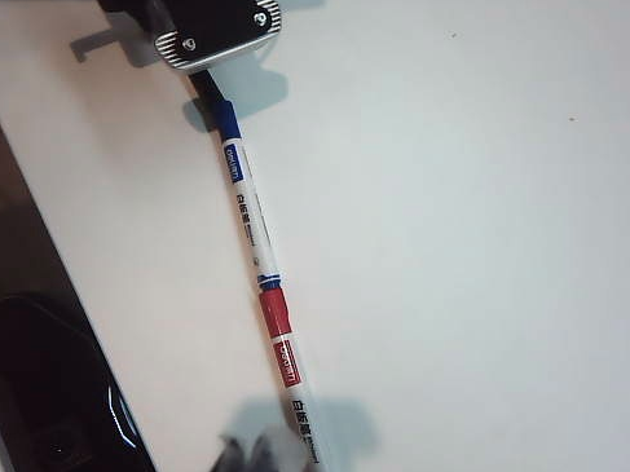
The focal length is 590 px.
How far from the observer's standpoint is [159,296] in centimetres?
39.4

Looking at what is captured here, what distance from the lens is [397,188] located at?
44.3 centimetres

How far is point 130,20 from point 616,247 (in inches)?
16.19

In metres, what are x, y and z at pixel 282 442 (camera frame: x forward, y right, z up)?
(0.382, -0.021, -0.132)

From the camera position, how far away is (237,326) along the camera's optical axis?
1.303ft

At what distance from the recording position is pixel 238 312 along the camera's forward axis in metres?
0.40

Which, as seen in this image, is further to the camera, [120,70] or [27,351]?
[27,351]

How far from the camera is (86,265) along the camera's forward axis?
392mm

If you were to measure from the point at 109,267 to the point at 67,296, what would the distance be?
0.04m

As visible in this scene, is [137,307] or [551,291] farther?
[551,291]

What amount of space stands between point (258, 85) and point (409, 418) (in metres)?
0.26

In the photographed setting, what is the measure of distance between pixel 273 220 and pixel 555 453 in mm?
249

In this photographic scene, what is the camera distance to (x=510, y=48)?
491 millimetres

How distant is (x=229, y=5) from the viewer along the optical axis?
34.4 cm

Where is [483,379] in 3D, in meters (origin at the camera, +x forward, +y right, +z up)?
(0.414, 0.116, -0.099)

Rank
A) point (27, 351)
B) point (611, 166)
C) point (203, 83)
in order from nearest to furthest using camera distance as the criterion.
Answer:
point (203, 83)
point (611, 166)
point (27, 351)

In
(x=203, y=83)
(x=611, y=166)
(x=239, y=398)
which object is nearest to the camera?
(x=239, y=398)

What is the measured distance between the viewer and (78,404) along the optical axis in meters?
0.65

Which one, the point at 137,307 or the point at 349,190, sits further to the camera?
the point at 349,190

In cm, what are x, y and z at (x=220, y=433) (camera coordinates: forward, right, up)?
(37.8, -6.0, -12.5)

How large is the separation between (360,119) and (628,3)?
0.28m

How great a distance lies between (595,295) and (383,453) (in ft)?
0.65

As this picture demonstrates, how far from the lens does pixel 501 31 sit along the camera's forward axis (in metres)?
0.49
